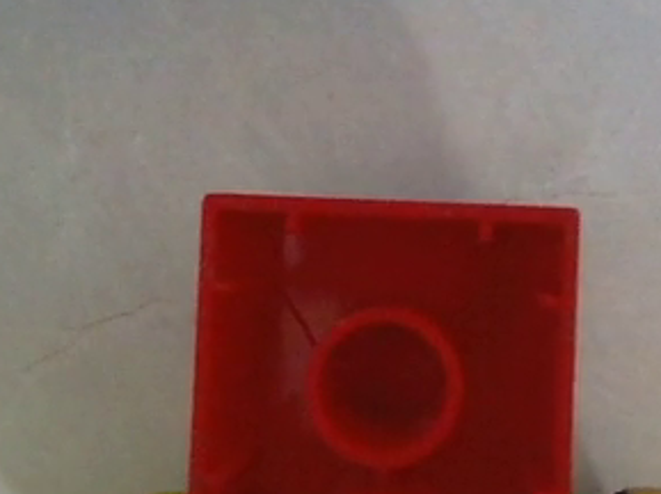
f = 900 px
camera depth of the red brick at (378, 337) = 8cm
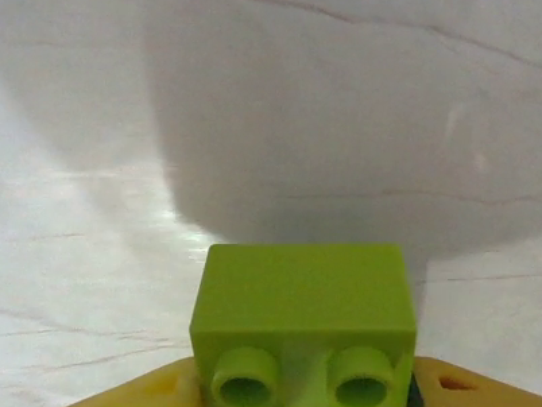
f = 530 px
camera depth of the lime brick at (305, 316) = 8cm
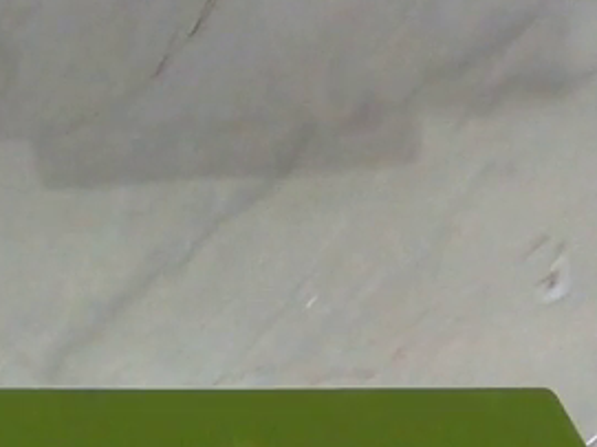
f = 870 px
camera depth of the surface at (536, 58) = 15cm
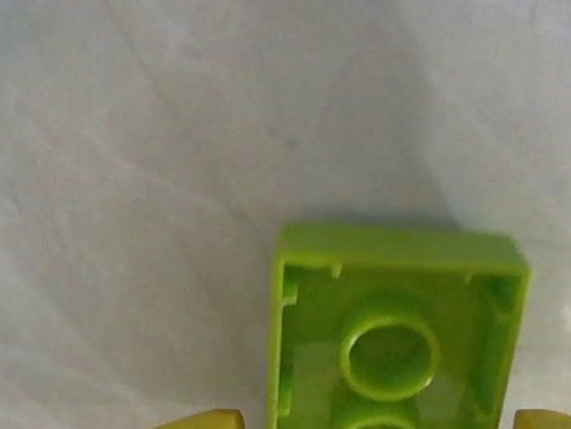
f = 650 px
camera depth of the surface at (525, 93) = 8cm
